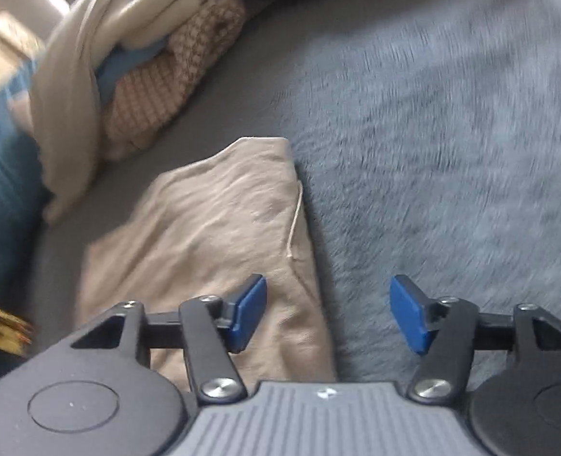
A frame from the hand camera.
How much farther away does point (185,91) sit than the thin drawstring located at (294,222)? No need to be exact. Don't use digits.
Seven inches.
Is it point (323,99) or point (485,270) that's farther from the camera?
Point (323,99).
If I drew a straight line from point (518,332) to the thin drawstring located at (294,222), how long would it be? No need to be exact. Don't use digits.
Five inches.
